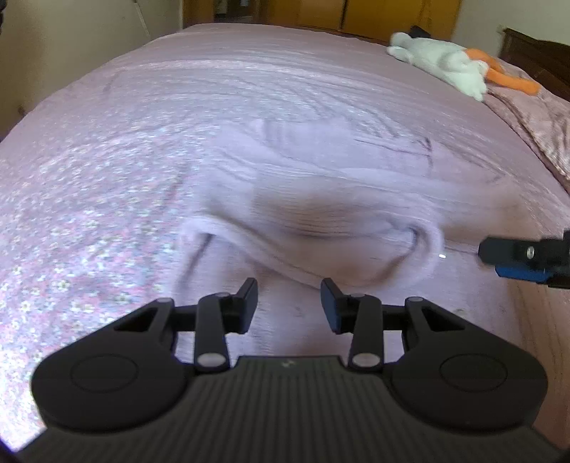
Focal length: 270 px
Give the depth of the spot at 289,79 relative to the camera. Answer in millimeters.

around 491 millimeters

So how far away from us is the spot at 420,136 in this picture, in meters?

around 0.398 meters

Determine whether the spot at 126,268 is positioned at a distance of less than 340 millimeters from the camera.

yes

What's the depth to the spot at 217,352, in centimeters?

around 6.4 centimeters

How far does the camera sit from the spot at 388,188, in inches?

around 11.2 inches

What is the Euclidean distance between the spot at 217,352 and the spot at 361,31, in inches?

around 113.0 inches

